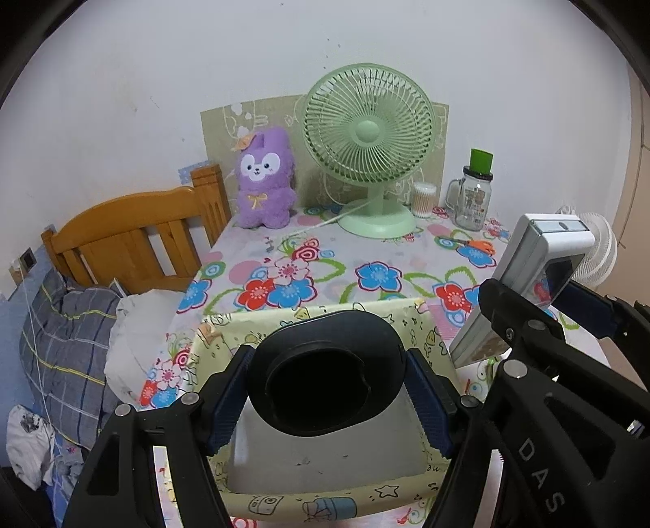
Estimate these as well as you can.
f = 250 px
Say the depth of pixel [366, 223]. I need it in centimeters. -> 48.5 cm
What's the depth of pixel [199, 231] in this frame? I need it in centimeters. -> 63.1 cm
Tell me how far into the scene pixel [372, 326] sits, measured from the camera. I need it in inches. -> 4.1 in
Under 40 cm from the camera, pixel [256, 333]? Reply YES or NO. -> YES
